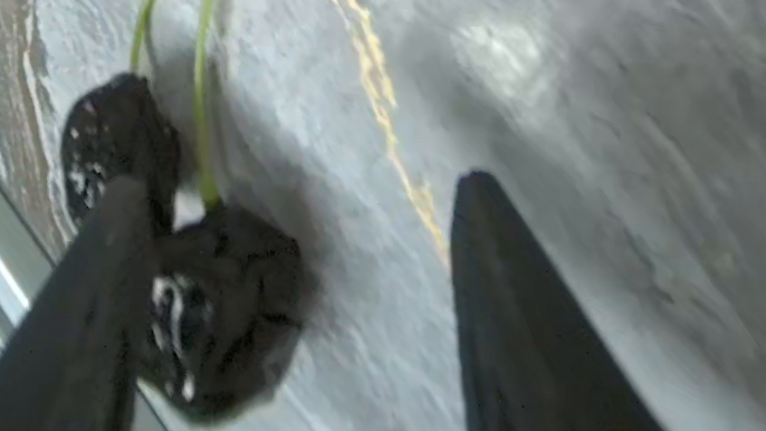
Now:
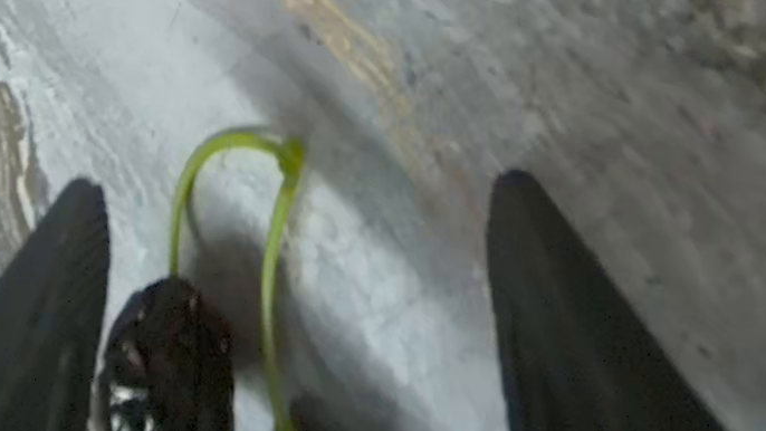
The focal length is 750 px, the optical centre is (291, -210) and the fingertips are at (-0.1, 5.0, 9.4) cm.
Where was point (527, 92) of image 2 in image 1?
out of view
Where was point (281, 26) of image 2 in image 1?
out of view
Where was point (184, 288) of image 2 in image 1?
[136, 82]
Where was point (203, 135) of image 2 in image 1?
out of view
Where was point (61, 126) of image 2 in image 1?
out of view
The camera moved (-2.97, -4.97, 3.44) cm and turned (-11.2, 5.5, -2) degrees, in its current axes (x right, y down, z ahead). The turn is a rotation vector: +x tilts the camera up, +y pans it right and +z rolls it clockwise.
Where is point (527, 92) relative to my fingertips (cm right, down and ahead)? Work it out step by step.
Match in image 1: out of view, so can't triangulate
Estimated depth ≈ 9.6 cm
Right of the camera ≈ 3.0 cm
Down from the camera ≈ 3.6 cm
Offset = (right, down, depth) - fingertips = (3.0, 3.6, 9.6) - (-0.1, 5.0, 9.4) = (3.1, -1.4, 0.2) cm
Between the fingers? maybe
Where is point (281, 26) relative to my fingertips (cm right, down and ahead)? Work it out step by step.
Match in image 1: out of view, so can't triangulate
Estimated depth ≈ 11.2 cm
Right of the camera ≈ -0.1 cm
Down from the camera ≈ 3.3 cm
Offset = (right, down, depth) - fingertips = (-0.1, 3.3, 11.2) - (-0.1, 5.0, 9.4) = (0.0, -1.7, 1.8) cm
Between the fingers? no
